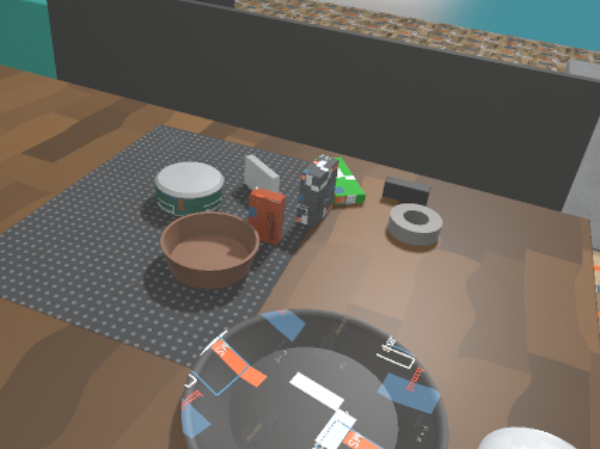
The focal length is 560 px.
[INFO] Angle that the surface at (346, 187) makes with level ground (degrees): 0
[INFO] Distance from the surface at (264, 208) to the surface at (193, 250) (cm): 9
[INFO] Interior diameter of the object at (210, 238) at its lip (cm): 10
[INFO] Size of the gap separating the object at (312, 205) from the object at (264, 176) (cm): 4
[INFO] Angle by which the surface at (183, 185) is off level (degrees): 1
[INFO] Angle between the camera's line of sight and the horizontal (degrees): 35
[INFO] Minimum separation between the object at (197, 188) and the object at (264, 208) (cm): 6
